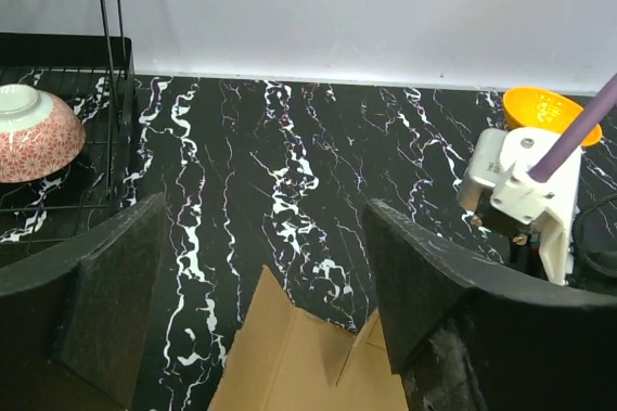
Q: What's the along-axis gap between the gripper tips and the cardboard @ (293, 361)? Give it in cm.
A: 1.1 cm
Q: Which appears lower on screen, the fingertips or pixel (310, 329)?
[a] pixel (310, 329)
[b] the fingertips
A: a
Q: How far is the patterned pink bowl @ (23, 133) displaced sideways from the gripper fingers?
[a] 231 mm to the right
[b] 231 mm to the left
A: b
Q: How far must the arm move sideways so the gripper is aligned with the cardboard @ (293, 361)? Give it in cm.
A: 1.9 cm to the right
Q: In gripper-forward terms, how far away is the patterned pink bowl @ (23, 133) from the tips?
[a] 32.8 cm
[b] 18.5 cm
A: b
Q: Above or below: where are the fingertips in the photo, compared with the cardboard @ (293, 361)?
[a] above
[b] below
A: a
